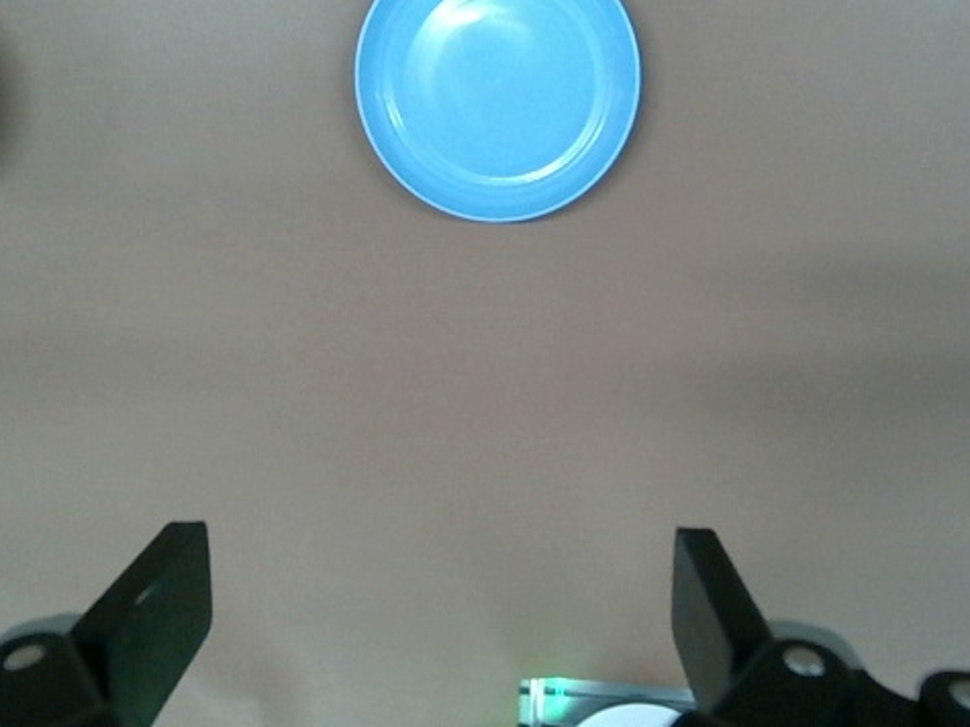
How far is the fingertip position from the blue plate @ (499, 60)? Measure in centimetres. ~44.0cm
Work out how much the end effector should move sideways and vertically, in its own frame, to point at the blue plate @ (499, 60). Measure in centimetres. 1.3cm right, 15.1cm up
